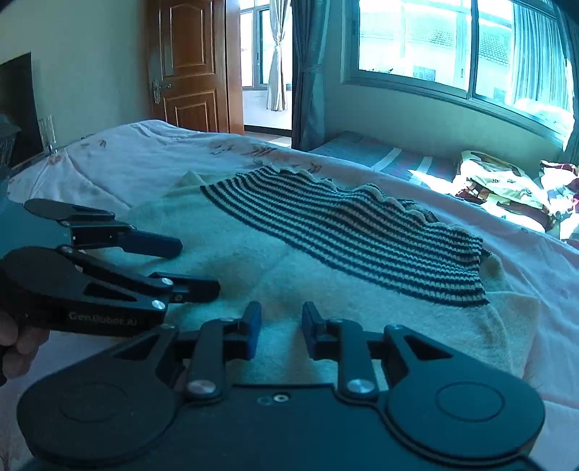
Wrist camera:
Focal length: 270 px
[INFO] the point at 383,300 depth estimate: 7.3 inches.
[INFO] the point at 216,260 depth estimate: 8.3 inches.
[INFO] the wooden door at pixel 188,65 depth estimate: 70.8 inches.
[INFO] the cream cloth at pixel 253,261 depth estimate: 8.2 inches.
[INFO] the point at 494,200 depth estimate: 34.4 inches.
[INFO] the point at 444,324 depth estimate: 6.5 inches.
